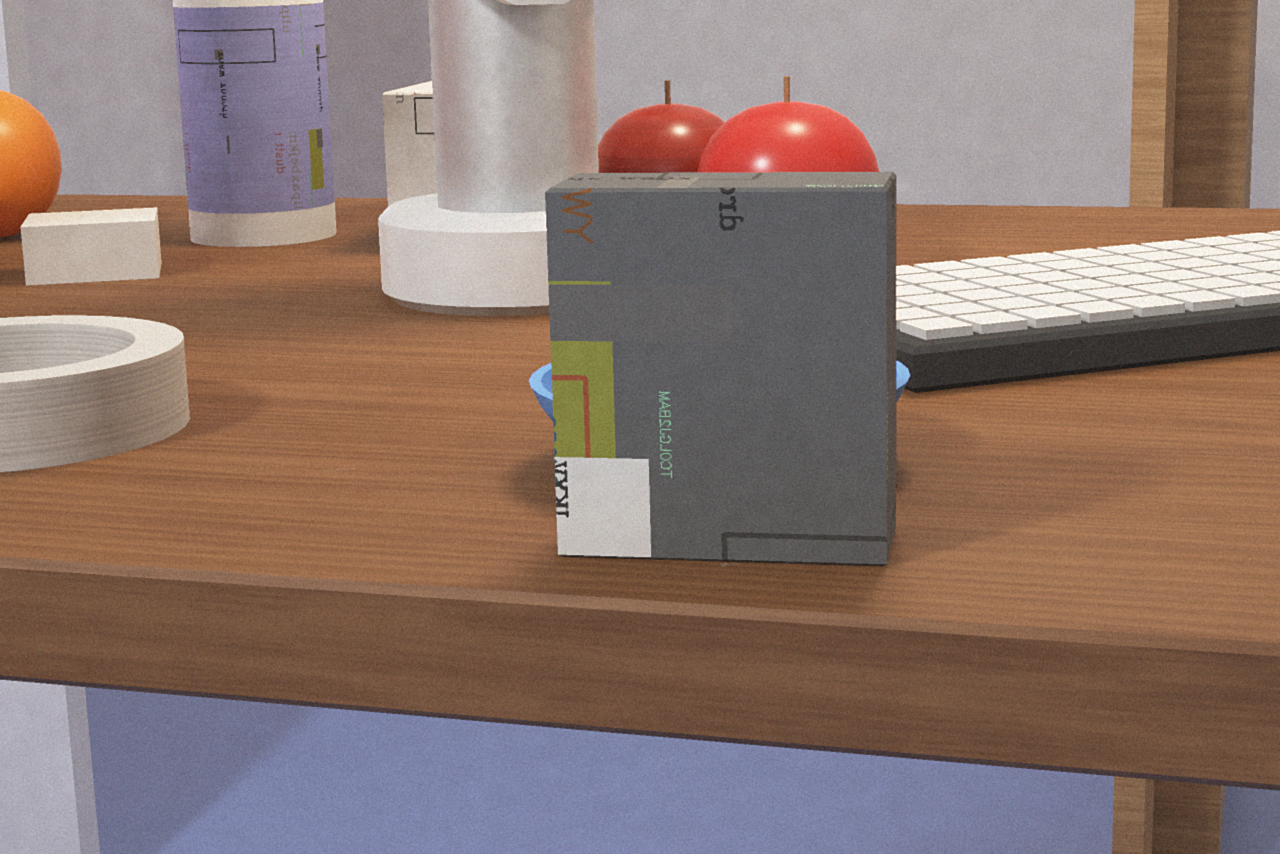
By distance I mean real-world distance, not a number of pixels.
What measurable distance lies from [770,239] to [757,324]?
0.02 m

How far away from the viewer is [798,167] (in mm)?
806

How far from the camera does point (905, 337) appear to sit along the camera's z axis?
25.19 inches

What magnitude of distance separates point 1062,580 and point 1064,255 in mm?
340

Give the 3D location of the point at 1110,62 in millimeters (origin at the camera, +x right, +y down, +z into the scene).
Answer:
(677, -524, 3068)

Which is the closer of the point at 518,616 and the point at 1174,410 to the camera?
the point at 518,616

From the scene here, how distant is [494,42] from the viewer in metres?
0.77

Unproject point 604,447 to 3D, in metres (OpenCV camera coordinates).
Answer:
(-0.008, 0.004, 0.466)

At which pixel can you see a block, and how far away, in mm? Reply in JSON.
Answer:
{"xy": [91, 246], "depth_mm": 872}

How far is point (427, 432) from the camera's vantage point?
0.60 meters

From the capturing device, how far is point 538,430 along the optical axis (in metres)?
0.59

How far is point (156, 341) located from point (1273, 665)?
338 mm

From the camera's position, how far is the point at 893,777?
8.799 ft

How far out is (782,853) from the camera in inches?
97.30

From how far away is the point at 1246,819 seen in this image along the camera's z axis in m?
2.53

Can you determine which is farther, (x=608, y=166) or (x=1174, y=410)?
(x=608, y=166)

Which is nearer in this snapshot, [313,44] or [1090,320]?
[1090,320]

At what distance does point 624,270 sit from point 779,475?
5.5cm
